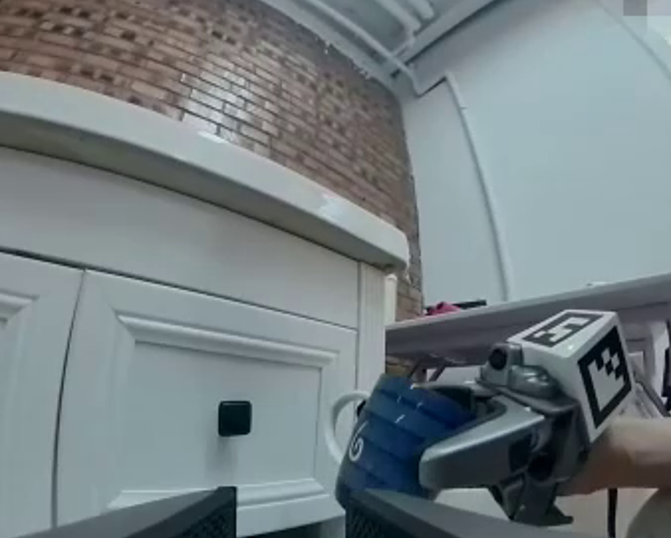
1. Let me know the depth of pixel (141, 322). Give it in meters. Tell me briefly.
About 0.206 m.
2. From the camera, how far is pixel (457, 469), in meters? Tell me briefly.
Maybe 0.130 m.
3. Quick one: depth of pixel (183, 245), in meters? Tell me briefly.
Roughly 0.258 m.
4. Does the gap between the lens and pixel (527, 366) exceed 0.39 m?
no
